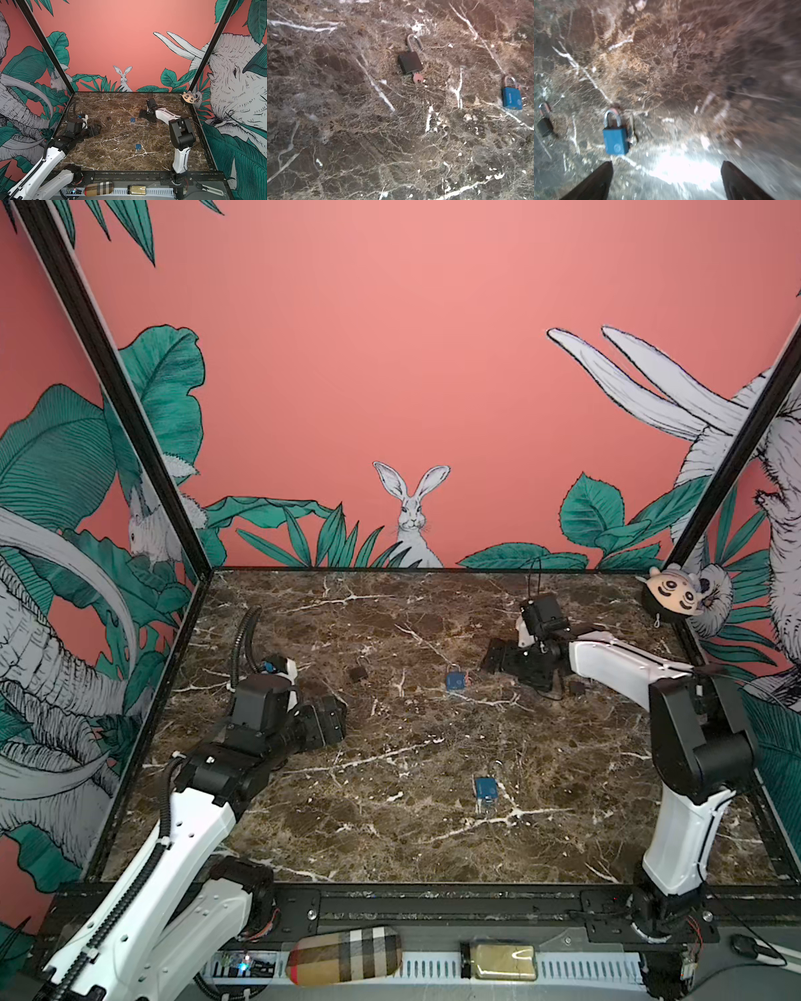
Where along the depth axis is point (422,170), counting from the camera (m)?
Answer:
Approximately 0.256 m
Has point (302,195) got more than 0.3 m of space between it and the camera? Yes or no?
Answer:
No
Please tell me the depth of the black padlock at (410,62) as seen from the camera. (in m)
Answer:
Approximately 0.289 m
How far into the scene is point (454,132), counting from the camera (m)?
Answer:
Approximately 0.289 m
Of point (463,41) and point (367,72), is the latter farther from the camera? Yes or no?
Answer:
No
